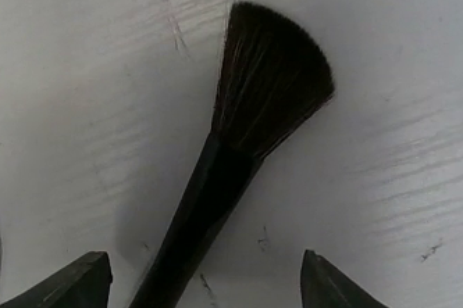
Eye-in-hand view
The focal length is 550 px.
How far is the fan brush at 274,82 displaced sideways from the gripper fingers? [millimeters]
17 mm to the right
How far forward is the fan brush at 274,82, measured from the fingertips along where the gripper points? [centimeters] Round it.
2 cm
